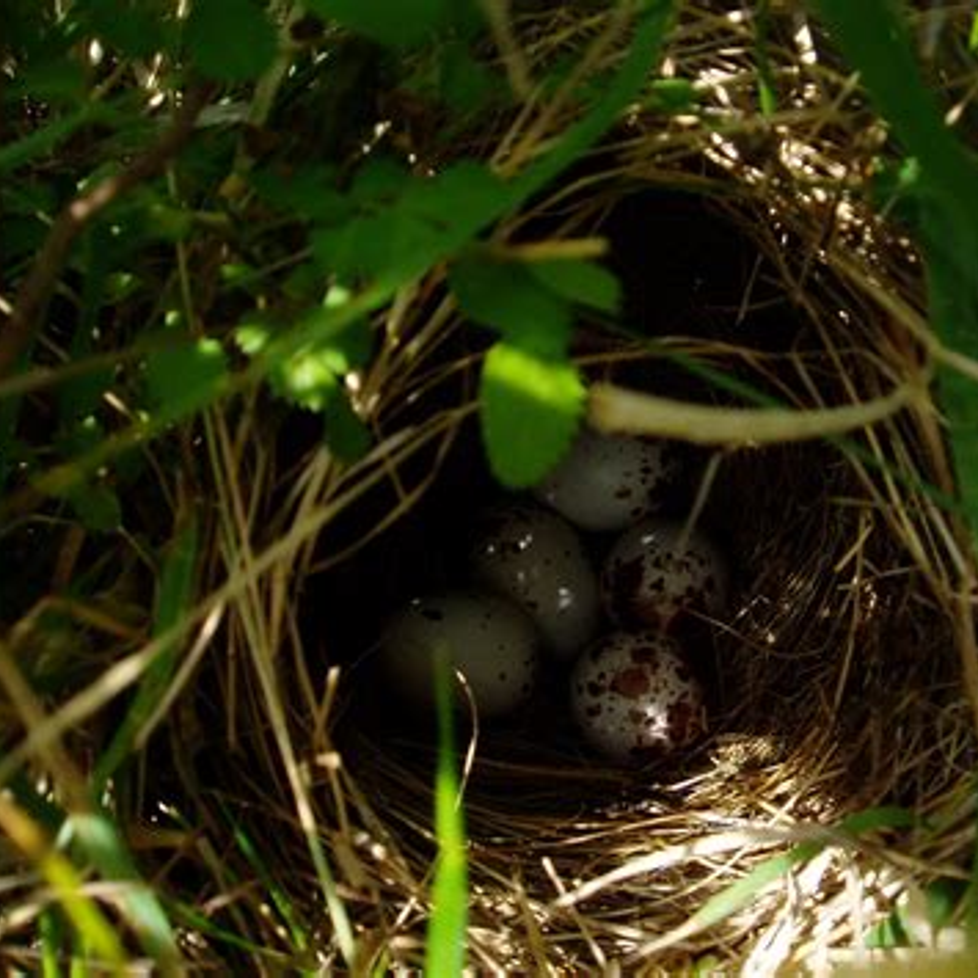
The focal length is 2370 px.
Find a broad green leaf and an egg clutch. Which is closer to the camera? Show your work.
Broad green leaf: at (971, 398), depth ~ 25.0 cm
Egg clutch: at (577, 604), depth ~ 34.9 cm
Depths: 25.0 < 34.9
Answer: broad green leaf
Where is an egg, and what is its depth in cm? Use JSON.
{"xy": [466, 646], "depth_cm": 32.5}
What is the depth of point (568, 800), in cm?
32.7
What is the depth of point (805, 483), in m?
0.335
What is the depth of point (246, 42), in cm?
23.9
